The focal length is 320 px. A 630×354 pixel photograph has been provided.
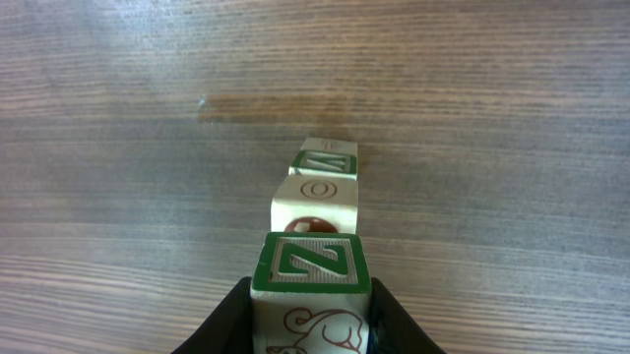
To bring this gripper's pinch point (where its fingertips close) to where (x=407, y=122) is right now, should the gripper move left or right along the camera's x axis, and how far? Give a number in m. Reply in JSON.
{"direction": "right", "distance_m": 0.055}

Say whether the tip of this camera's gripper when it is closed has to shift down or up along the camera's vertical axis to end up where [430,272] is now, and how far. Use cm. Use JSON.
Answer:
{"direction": "down", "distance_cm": 3.1}

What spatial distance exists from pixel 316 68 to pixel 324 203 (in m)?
0.098

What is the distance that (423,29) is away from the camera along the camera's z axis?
16.7 cm

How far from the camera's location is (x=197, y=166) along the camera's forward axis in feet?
0.704

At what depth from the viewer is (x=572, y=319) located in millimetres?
214

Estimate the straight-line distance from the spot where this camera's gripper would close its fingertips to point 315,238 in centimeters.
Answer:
1.6

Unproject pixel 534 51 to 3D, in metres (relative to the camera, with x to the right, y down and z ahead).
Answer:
(0.114, -0.064, 0.162)

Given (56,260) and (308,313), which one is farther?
(56,260)

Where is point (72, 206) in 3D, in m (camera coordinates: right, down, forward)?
(-0.184, 0.024, 0.242)

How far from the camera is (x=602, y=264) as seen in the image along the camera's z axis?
0.646 feet

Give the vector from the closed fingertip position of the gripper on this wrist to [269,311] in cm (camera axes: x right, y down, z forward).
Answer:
(-1.0, -0.1, -1.5)

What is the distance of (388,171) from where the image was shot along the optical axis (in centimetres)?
19.6

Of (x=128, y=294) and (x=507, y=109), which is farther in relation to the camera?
(x=128, y=294)

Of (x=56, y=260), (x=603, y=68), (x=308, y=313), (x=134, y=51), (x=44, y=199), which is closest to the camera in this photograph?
(x=308, y=313)

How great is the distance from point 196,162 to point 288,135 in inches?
2.65

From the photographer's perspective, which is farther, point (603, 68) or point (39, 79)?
point (39, 79)

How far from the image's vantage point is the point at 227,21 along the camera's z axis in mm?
180

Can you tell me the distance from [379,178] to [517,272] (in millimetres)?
112

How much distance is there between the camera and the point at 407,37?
0.169m

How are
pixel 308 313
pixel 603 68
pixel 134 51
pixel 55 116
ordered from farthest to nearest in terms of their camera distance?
pixel 55 116, pixel 134 51, pixel 603 68, pixel 308 313

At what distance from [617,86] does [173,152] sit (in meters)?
0.257

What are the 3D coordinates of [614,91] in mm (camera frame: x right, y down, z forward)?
(156, -44, 164)

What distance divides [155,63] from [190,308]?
7.50 inches

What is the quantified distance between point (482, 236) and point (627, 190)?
80 mm

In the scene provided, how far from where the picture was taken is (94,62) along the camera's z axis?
0.655ft

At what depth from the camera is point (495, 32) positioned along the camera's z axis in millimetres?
162
